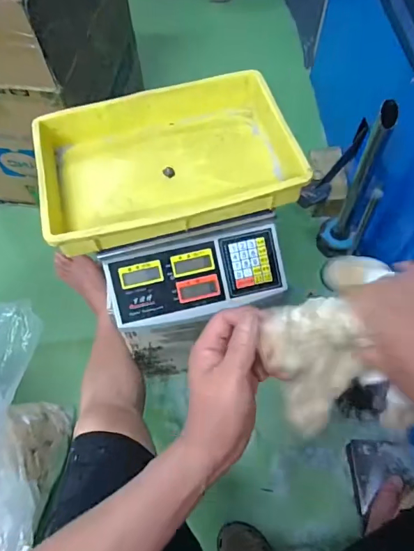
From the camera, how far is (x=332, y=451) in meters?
0.91

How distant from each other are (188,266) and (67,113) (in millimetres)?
303

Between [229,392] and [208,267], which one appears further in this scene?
[208,267]

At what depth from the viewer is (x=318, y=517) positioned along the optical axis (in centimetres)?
85.0

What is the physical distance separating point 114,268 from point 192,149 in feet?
0.74

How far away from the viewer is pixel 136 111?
664 millimetres

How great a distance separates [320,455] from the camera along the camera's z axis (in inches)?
35.54

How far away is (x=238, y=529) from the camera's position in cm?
81.1

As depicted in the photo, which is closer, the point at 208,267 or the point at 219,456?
the point at 219,456

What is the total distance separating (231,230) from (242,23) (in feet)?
5.55

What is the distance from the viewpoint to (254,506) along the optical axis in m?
0.83

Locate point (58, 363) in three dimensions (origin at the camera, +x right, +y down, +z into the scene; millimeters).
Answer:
(-413, 244, 1141)

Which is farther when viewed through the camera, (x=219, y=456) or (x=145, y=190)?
(x=145, y=190)

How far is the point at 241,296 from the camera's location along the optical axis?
24.35 inches

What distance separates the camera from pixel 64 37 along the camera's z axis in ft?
2.86

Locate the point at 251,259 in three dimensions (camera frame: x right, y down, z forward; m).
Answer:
(0.067, -0.023, 0.613)

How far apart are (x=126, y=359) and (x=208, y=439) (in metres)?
0.47

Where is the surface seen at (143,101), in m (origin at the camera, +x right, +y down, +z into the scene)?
(-0.102, -0.280, 0.660)

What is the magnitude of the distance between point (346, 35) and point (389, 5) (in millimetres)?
318

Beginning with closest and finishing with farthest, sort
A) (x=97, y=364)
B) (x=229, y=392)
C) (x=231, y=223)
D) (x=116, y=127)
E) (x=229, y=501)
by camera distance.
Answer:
(x=229, y=392) < (x=231, y=223) < (x=116, y=127) < (x=97, y=364) < (x=229, y=501)

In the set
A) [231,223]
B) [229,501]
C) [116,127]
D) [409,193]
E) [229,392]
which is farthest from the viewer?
[409,193]

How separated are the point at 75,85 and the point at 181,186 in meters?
0.51

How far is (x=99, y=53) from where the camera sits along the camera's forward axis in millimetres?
1037
